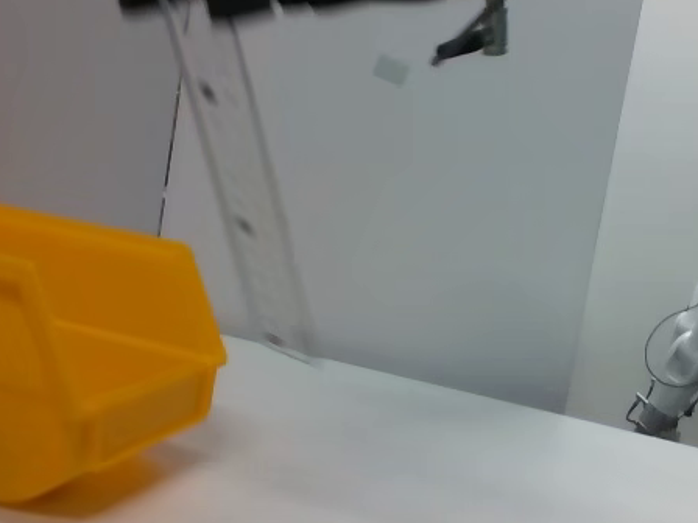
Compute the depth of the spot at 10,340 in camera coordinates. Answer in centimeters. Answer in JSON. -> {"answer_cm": 43.2}
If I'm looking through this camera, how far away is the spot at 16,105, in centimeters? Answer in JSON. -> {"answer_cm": 67.3}
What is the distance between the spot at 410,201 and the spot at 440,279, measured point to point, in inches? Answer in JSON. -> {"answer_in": 2.9}
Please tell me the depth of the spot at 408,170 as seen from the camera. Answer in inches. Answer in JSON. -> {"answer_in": 32.4}
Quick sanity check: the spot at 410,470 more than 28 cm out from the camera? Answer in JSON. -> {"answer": true}
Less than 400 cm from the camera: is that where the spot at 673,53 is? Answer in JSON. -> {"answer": true}
